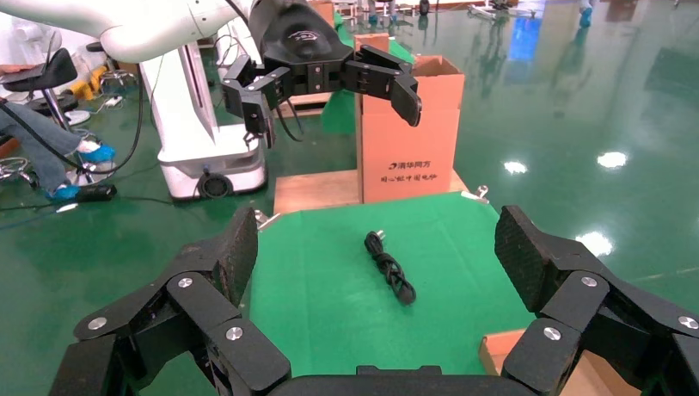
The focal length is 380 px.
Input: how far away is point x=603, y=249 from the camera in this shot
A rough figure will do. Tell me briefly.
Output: 1.5 m or so.
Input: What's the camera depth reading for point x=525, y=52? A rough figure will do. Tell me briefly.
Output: Depth: 3.5 m.
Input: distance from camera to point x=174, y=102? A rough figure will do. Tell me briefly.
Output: Point x=174, y=102 sits about 1.6 m away.
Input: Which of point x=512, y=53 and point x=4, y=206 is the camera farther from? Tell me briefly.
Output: Point x=512, y=53, I'd say.
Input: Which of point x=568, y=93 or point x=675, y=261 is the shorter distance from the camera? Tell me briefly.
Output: Going with point x=675, y=261.
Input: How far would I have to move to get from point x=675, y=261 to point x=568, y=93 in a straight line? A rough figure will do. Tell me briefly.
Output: Looks like 1.7 m.
